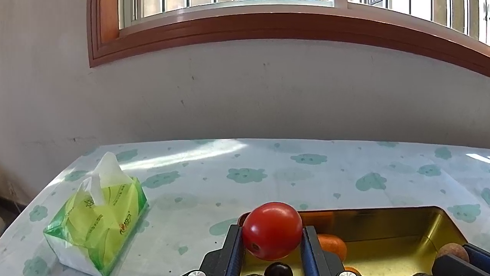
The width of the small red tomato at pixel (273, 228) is 3.0 cm.
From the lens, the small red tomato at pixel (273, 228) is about 10.6 cm away.
